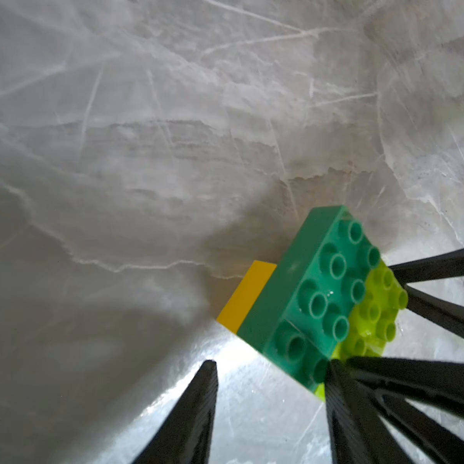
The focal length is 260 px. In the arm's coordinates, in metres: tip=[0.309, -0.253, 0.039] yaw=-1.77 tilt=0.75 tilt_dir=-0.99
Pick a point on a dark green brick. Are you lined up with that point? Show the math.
Dark green brick: at (318, 296)
Going straight down, the gripper lands at: (231, 346)
Offset right in the image ≈ 0.017 m
Offset up in the image ≈ 0.027 m
Image right, in the arm's axes = (cos(yaw), sin(yaw)) = (cos(-1.77), sin(-1.77)) = (-0.198, -0.980)
Image up, in the arm's axes = (-sin(yaw), cos(yaw)) = (0.980, -0.198)
Move = offset right * image right + offset up * image up = 0.017 * (-0.198, -0.980) + 0.027 * (0.980, -0.198) = (0.023, -0.022) m
Goal = tip + move = (0.309, -0.253) + (0.023, -0.022) = (0.332, -0.275) m
Distance to move = sqrt(0.023^2 + (-0.022)^2) = 0.032 m
Lined up (within 0.02 m)? 0.032 >= 0.02, so no
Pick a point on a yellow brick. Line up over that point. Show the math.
Yellow brick: at (246, 296)
Going straight down, the gripper lands at: (231, 346)
Offset right in the image ≈ 0.002 m
Offset up in the image ≈ 0.024 m
Image right, in the arm's axes = (cos(yaw), sin(yaw)) = (cos(-1.77), sin(-1.77)) = (-0.198, -0.980)
Image up, in the arm's axes = (-sin(yaw), cos(yaw)) = (0.980, -0.198)
Move = offset right * image right + offset up * image up = 0.002 * (-0.198, -0.980) + 0.024 * (0.980, -0.198) = (0.023, -0.007) m
Goal = tip + move = (0.309, -0.253) + (0.023, -0.007) = (0.332, -0.260) m
Distance to move = sqrt(0.023^2 + (-0.007)^2) = 0.024 m
Lined up to begin with (within 0.02 m)? 0.024 >= 0.02, so no
